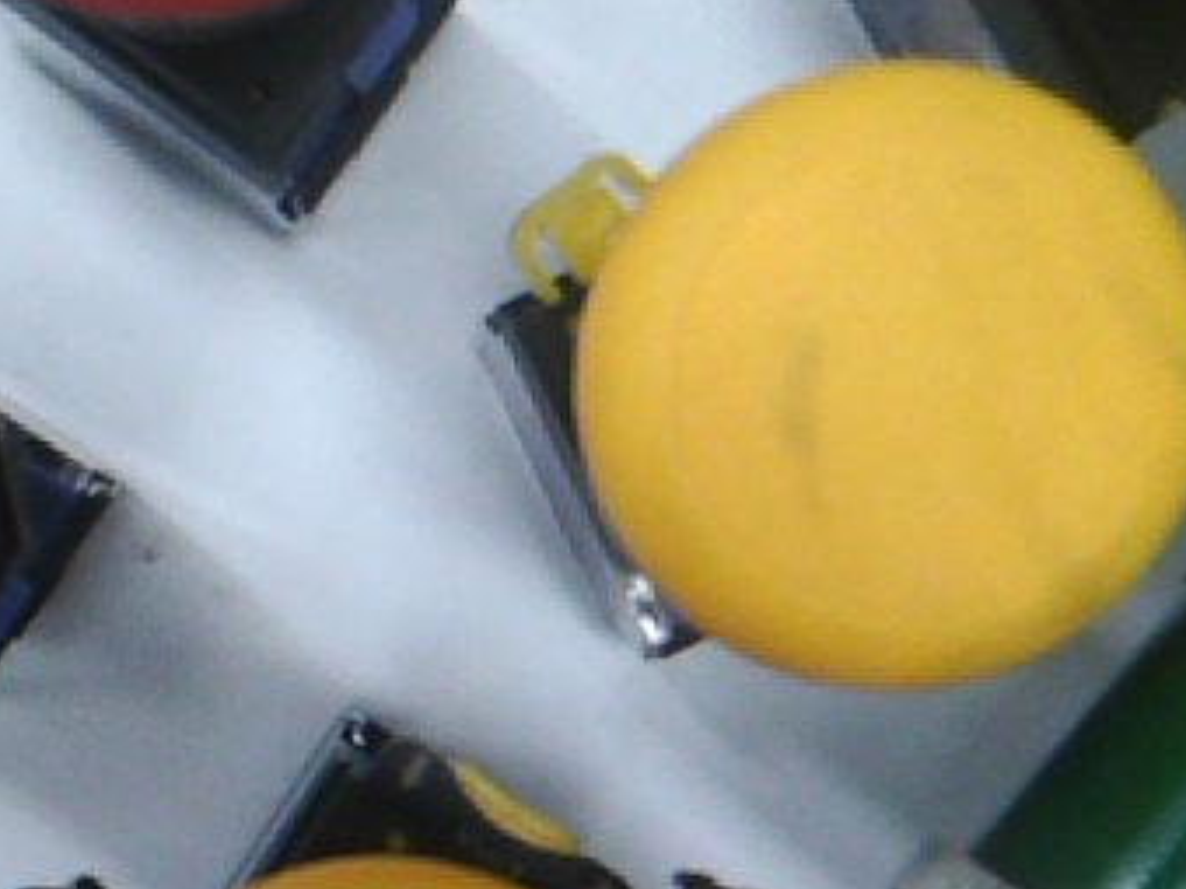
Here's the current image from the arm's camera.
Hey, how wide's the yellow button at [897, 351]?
38 millimeters
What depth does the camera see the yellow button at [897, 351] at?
103 millimeters
